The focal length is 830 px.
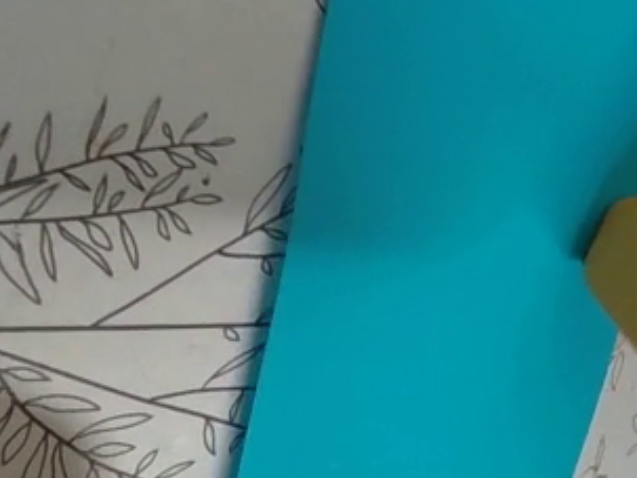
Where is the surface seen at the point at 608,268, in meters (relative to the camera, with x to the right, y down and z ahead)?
(0.050, 0.005, 0.141)

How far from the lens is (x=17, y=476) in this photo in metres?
0.091

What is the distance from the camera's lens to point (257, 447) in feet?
0.373

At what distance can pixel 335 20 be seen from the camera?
0.095 metres

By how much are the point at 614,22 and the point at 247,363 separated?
78mm

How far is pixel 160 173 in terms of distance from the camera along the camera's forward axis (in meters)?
0.088

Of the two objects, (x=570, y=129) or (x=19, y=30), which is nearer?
(x=19, y=30)

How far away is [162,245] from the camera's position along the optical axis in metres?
0.092

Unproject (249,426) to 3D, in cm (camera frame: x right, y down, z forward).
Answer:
(-0.9, 2.5, 11.1)

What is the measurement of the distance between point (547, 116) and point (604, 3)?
0.064ft

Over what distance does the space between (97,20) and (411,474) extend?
0.310 ft

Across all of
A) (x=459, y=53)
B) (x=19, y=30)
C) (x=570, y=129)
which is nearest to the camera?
(x=19, y=30)

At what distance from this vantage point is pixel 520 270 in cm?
13.7

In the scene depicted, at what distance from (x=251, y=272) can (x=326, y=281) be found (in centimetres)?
1.2

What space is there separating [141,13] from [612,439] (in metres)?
0.159

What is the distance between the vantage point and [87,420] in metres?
0.094

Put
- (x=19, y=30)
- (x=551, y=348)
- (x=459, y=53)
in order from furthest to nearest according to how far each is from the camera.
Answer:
(x=551, y=348) > (x=459, y=53) > (x=19, y=30)

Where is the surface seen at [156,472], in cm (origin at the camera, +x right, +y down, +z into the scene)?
(-2.0, 2.9, 10.4)

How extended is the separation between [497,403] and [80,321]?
0.283ft

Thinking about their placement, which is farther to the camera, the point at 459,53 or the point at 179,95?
the point at 459,53

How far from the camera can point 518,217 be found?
131 mm

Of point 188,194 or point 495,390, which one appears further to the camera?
point 495,390

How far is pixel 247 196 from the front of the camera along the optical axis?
0.097 meters
